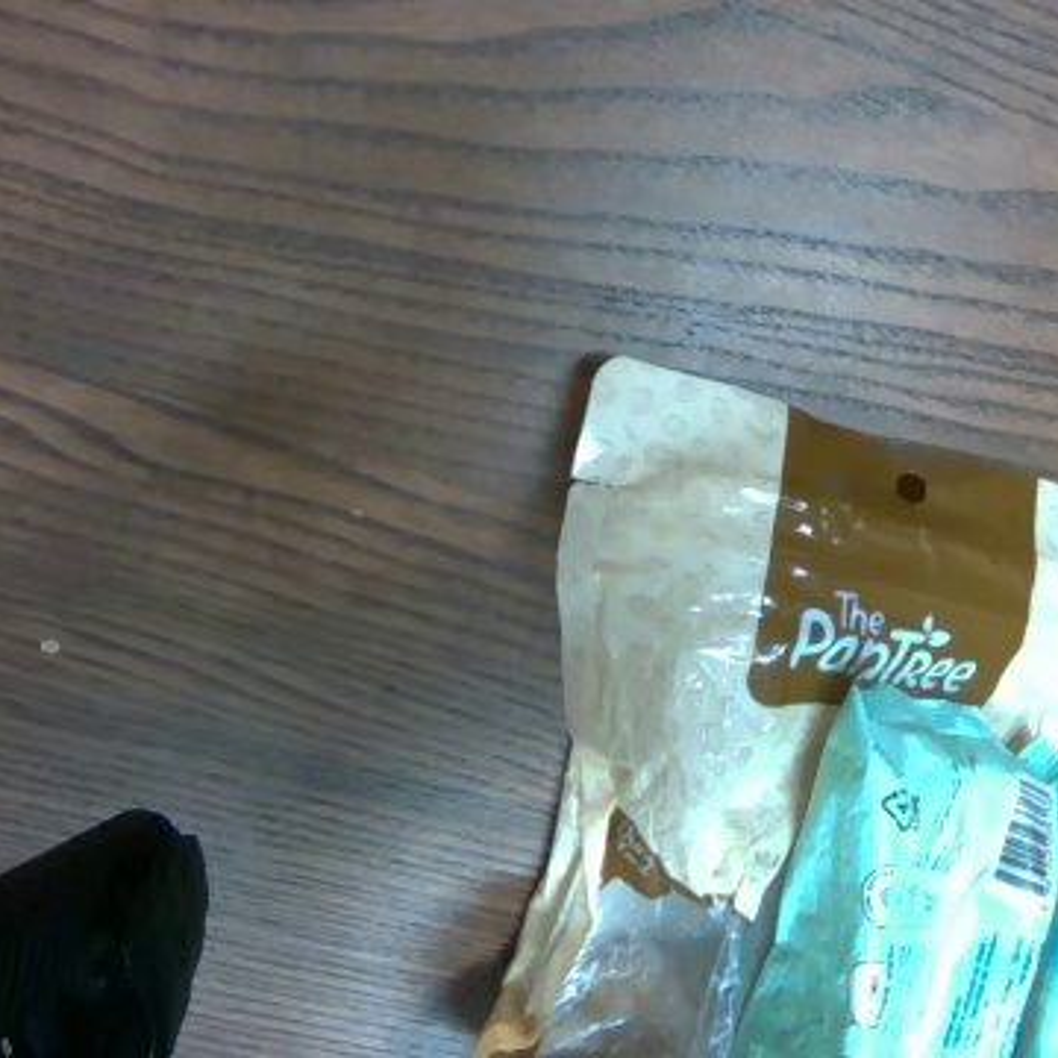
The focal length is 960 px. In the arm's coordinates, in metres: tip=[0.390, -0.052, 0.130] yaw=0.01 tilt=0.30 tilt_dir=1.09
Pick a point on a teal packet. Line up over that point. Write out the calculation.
Teal packet: pixel (933, 850)
Where the gripper would land: (573, 597)
Error right in the picture ≈ 0.074 m
Error up in the picture ≈ -0.052 m
Picture right, in the arm's axes = (cos(yaw), sin(yaw)) = (cos(0.01), sin(0.01)) = (1.000, 0.010)
Picture up, in the arm's axes = (-sin(yaw), cos(yaw)) = (-0.010, 1.000)
Move = error right × picture right + error up × picture up = 0.074 × (1.000, 0.010) + (-0.052) × (-0.010, 1.000) = (0.075, -0.051) m
New position = tip + move = (0.390, -0.052) + (0.075, -0.051) = (0.465, -0.103) m
Length of the move = √(0.075² + (-0.051)²) = 0.091 m
Lined up before moving (within 0.02 m)? 0.091 ≥ 0.02, so no
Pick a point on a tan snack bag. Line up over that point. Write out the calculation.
Tan snack bag: pixel (803, 556)
Where the gripper would land: (573, 597)
Error right in the picture ≈ 0.048 m
Error up in the picture ≈ 0.009 m
Picture right, in the arm's axes = (cos(yaw), sin(yaw)) = (cos(0.01), sin(0.01)) = (1.000, 0.010)
Picture up, in the arm's axes = (-sin(yaw), cos(yaw)) = (-0.010, 1.000)
Move = error right × picture right + error up × picture up = 0.048 × (1.000, 0.010) + 0.009 × (-0.010, 1.000) = (0.048, 0.009) m
New position = tip + move = (0.390, -0.052) + (0.048, 0.009) = (0.438, -0.043) m
Length of the move = √(0.048² + 0.009²) = 0.049 m
Lined up before moving (within 0.02 m)? 0.049 ≥ 0.02, so no
